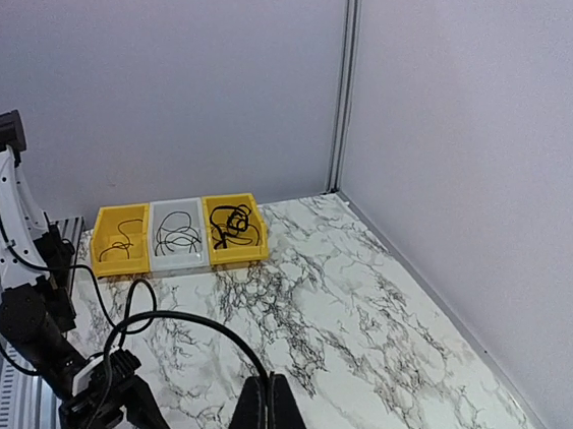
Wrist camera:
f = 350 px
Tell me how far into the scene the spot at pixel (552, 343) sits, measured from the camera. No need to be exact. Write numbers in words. Forty-three centimetres
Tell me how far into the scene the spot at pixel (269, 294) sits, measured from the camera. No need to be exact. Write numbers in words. Sixty-six centimetres
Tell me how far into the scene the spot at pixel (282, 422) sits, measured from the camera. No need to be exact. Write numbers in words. Seven centimetres
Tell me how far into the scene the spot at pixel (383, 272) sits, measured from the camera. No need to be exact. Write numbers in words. Seventy-three centimetres
